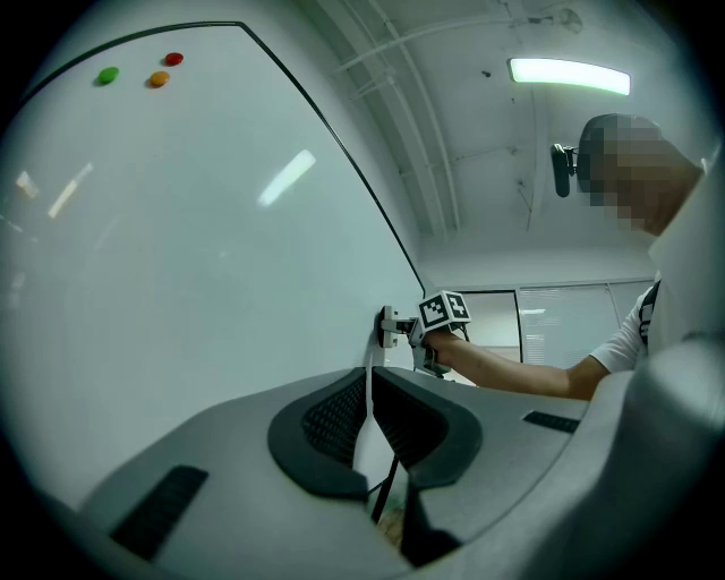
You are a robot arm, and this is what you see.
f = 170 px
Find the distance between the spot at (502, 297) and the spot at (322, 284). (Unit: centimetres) 228.9cm
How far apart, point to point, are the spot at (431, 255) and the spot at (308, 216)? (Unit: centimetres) 248.6cm
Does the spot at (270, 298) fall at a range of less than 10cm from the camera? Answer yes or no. no
